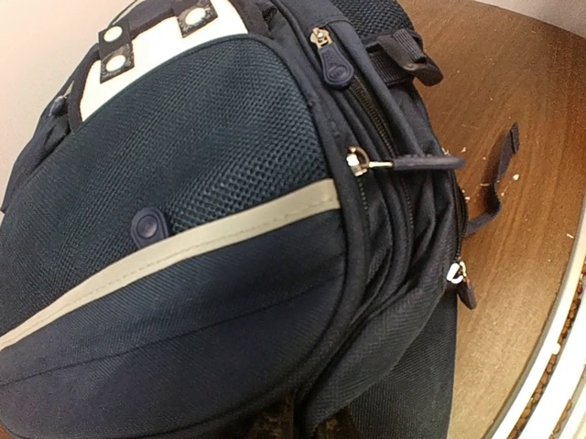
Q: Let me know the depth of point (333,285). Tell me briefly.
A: Looks like 3.5 inches.
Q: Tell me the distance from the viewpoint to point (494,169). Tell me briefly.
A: Somewhere near 8.9 inches.
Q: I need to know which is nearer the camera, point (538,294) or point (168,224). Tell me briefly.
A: Should be point (168,224).
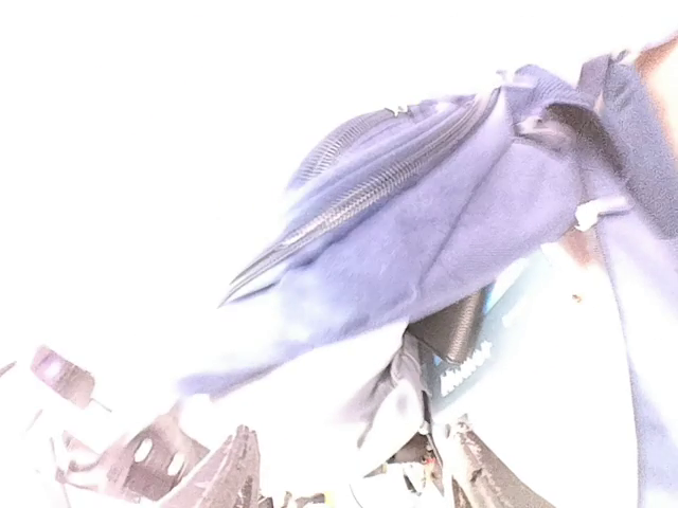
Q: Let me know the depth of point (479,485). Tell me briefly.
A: Looks like 2.5 inches.
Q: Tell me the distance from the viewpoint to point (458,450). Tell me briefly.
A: Somewhere near 3.1 inches.
